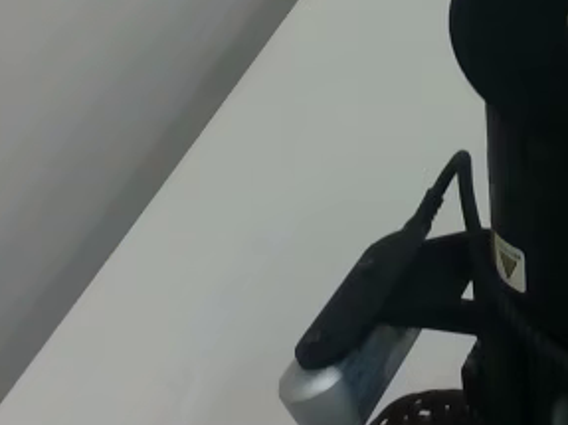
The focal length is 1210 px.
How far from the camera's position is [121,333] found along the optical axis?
0.702 metres

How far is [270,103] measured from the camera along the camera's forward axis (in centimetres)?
79.2

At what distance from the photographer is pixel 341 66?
796 millimetres

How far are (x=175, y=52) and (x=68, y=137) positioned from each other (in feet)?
0.345

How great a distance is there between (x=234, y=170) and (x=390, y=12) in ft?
0.525

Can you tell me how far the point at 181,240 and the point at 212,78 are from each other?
17.4cm

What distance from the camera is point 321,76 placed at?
0.795 meters

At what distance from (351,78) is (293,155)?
0.071 metres

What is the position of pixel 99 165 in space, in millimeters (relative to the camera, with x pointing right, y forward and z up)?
(-116, 794, 30)

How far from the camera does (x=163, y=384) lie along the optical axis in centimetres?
67.0

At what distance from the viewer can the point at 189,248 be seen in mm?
729

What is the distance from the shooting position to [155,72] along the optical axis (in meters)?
0.814

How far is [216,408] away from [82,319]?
0.369 feet

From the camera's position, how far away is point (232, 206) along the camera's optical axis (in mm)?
740

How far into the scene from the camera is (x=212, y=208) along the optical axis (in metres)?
0.744

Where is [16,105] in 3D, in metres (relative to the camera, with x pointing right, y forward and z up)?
(-0.151, 0.721, 0.061)

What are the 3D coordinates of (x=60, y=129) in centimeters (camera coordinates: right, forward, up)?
(-13.3, 75.5, 5.0)
